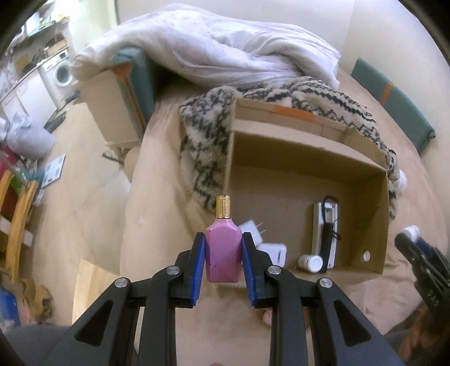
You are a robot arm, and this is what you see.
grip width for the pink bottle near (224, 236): 0.02 meters
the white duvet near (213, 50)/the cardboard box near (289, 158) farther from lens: The white duvet
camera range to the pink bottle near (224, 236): 0.11 meters
